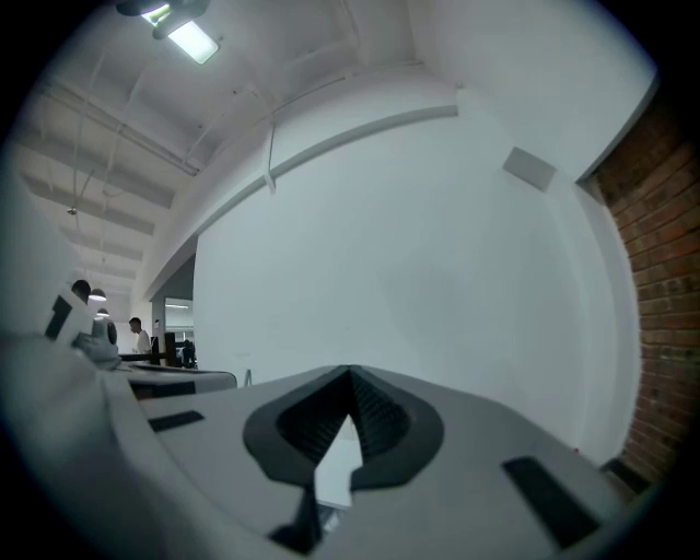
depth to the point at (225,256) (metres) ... 0.977
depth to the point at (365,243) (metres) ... 0.657
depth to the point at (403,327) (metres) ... 0.554
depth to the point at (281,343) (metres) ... 0.708
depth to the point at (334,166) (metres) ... 0.796
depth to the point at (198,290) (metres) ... 1.065
